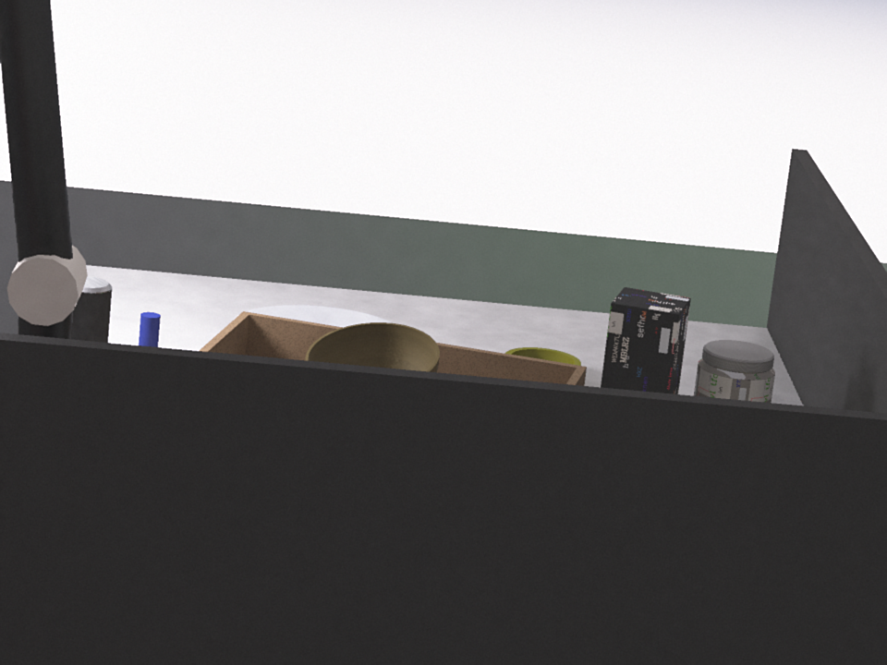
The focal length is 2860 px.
point (33, 18) camera distance: 2.78 meters
camera depth of point (723, 386): 3.07 meters
point (559, 554) ↔ point (293, 640) distance: 0.25 meters
